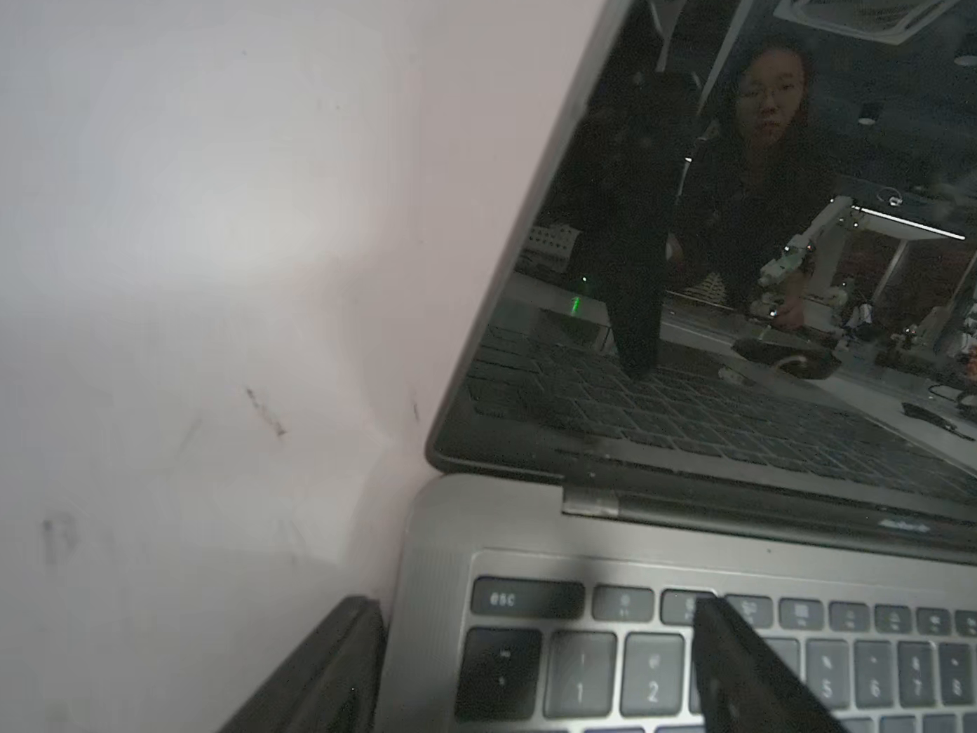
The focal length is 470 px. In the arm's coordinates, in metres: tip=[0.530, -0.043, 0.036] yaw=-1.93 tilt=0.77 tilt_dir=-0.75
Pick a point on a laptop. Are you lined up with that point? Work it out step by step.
Laptop: pixel (553, 565)
Spot straight below the gripper: (478, 581)
Offset right in the picture ≈ 0.019 m
Offset up in the picture ≈ 0.002 m
Picture right, in the arm's axes = (cos(yaw), sin(yaw)) = (cos(-1.93), sin(-1.93)) = (-0.352, -0.936)
Picture up, in the arm's axes = (-sin(yaw), cos(yaw)) = (0.936, -0.352)
Move = offset right × picture right + offset up × picture up = 0.019 × (-0.352, -0.936) + 0.002 × (0.936, -0.352) = (-0.005, -0.018) m
Target = tip + move = (0.530, -0.043) + (-0.005, -0.018) = (0.525, -0.061) m
Length of the move = √((-0.005)² + (-0.018)²) = 0.019 m
Lined up (within 0.02 m)? 0.019 < 0.02, so yes
